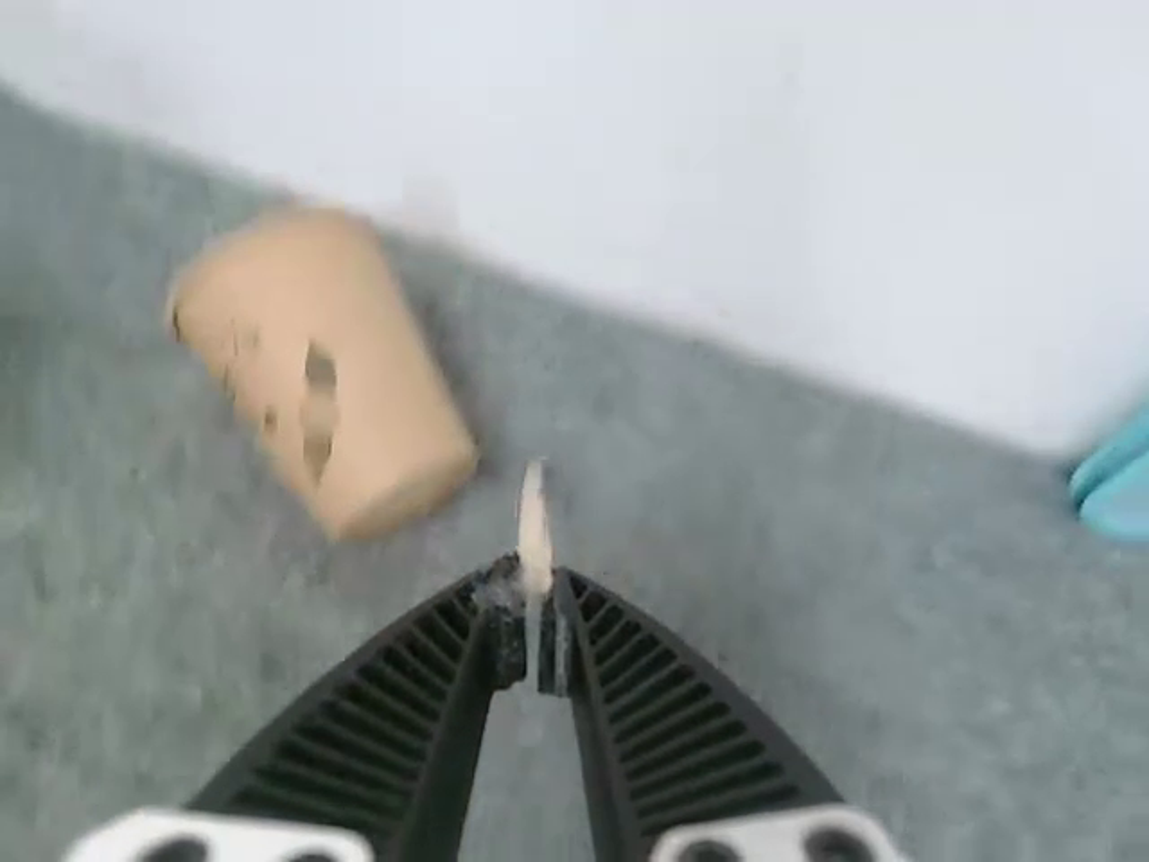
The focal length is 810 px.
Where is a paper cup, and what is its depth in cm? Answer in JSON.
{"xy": [293, 313], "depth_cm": 23.8}
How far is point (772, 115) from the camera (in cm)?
28.8
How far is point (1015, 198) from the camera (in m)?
0.295
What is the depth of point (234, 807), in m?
0.077
